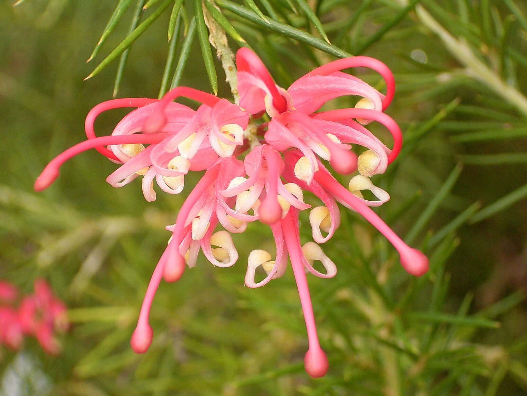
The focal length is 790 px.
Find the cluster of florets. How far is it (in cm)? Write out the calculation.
Position in the image: (256, 174)
Edges: (35, 185), (396, 156)
Span in the image = √((396 - 35)² + (185 - 156)²) = 362 px
Real span ≈ 4.0 cm
Depth = focal length · real span / span in the image = 790 · 4.0 / 362 = 8.7 cm
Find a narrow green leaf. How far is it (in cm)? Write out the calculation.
Position in the image: (451, 319)
Edges: (406, 315), (499, 324)
Span in the image = √((499 - 406)² + (324 - 315)²) = 93 px
Real span ≈ 1.5 cm
Depth = focal length · real span / span in the image = 790 · 1.5 / 93 = 12.7 cm
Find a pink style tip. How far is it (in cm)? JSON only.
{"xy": [315, 363], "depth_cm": 8.5}
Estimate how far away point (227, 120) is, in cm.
8.7
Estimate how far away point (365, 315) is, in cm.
15.0
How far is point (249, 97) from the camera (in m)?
0.09
